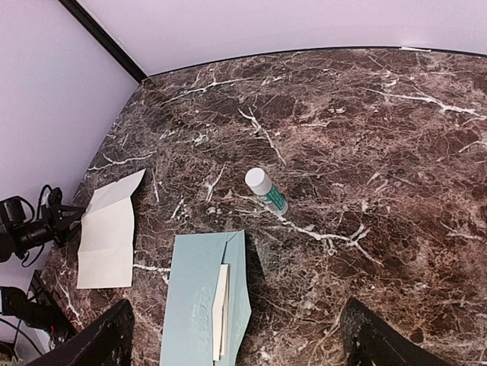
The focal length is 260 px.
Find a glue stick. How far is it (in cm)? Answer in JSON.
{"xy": [257, 179], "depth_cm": 27.9}
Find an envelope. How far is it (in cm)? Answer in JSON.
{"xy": [105, 252], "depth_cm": 47.0}
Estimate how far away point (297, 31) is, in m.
0.480
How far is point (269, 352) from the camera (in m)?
0.262
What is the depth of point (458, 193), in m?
0.240
